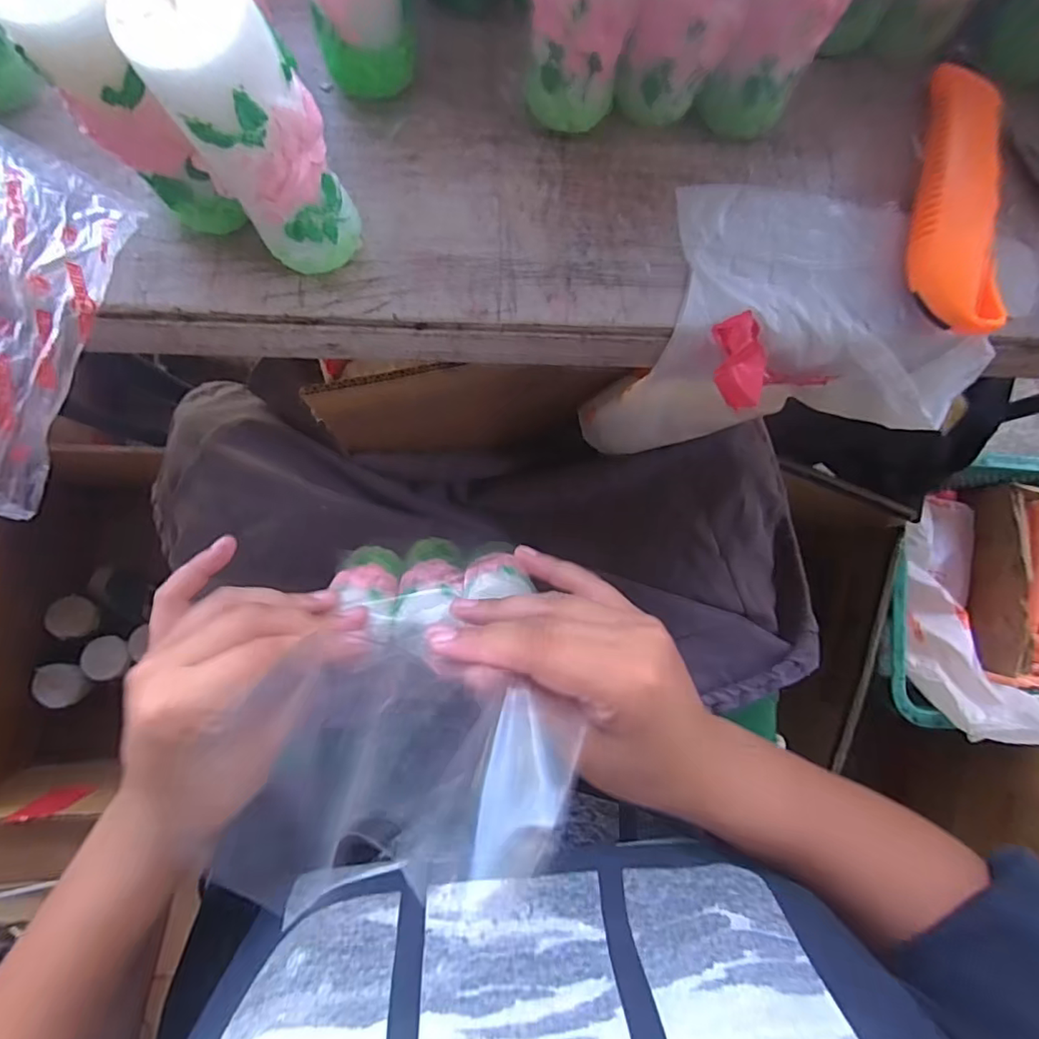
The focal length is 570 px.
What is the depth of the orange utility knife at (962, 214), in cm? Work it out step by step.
Opposite edges: (952, 63), (955, 333)
Real size parallel to the image plane: about 12.9 cm
Apparent size = sqrt((955 - 952)^2 + (333 - 63)^2) = 270 px
Depth = focal length * real size / apparent size = 570 * 12.9 / 270 = 27.2 cm
